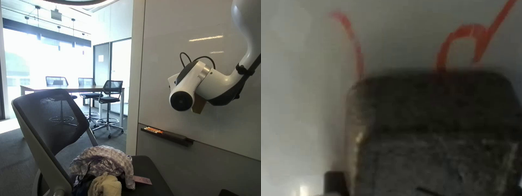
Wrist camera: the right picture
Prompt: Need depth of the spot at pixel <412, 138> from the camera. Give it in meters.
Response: Around 0.127 m.

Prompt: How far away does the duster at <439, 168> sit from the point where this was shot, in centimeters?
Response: Around 13.2 cm.

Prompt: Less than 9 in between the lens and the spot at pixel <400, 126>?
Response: Yes.

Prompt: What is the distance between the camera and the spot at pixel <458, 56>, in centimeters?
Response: Around 15.2 cm.

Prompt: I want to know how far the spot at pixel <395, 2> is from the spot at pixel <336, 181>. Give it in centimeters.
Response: Around 5.9 cm.

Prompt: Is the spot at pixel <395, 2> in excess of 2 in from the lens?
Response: Yes.

